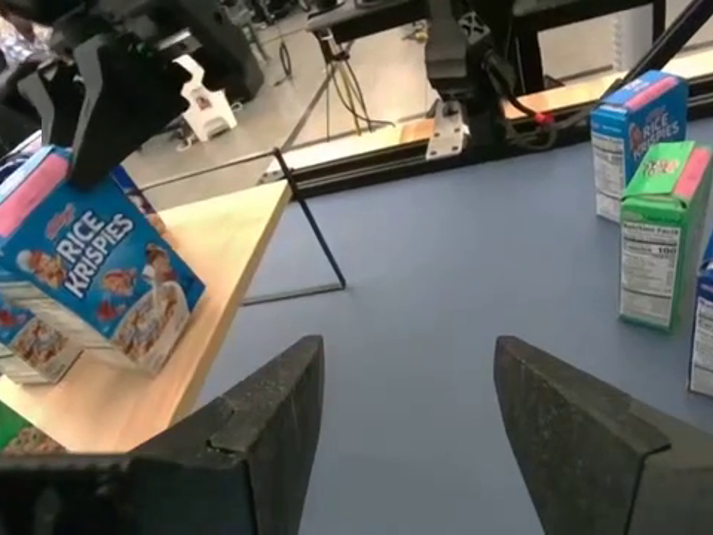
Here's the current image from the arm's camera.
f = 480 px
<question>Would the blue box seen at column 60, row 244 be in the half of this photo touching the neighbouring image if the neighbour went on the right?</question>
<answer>no</answer>
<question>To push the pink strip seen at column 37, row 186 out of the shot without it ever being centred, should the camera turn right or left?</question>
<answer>right</answer>
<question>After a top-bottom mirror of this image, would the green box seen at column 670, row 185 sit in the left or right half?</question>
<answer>right</answer>
